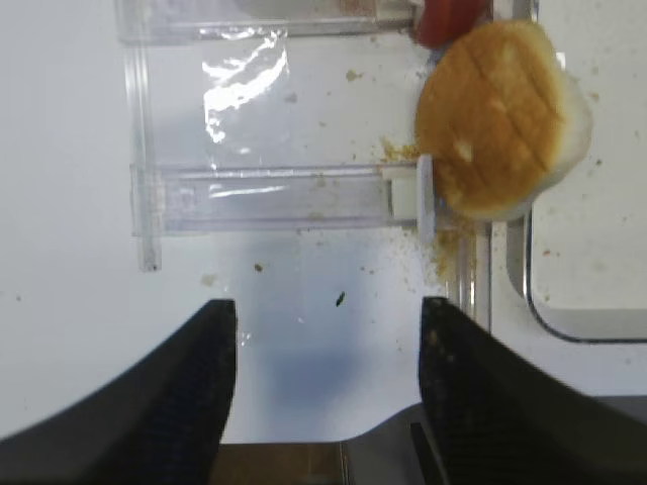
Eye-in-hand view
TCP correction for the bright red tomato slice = Right: 52 millimeters, then up: 72 millimeters.
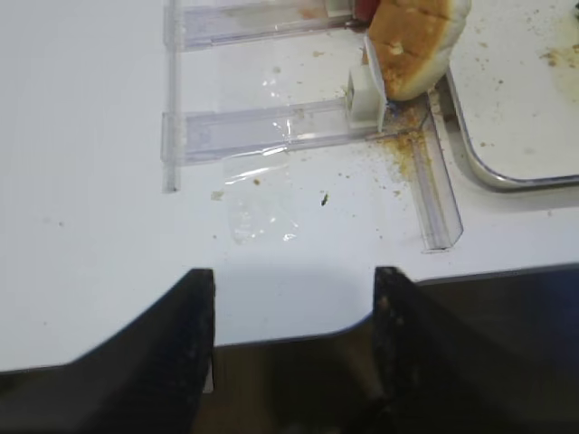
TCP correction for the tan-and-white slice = Right: 77 millimeters, then up: 63 millimeters.
